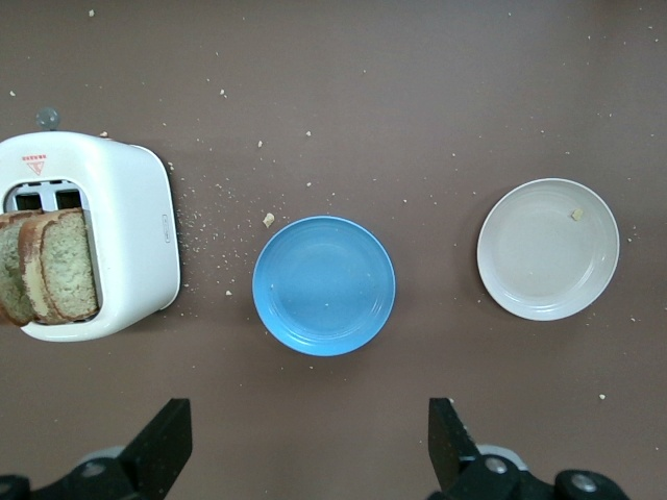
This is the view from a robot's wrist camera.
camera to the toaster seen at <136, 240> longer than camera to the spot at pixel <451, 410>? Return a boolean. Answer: true
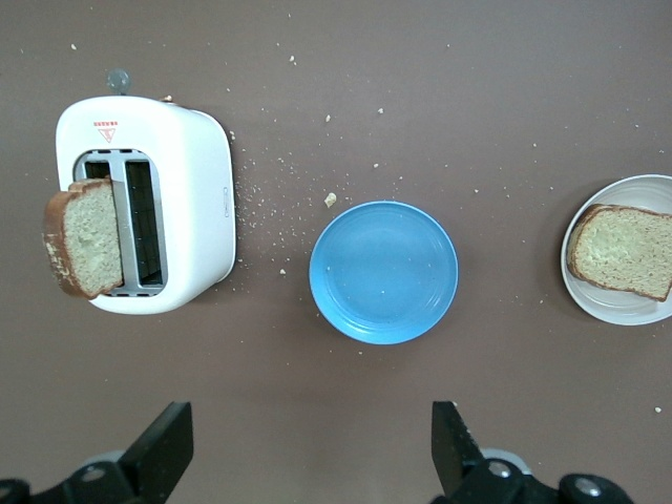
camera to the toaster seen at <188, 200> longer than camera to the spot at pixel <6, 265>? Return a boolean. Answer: false
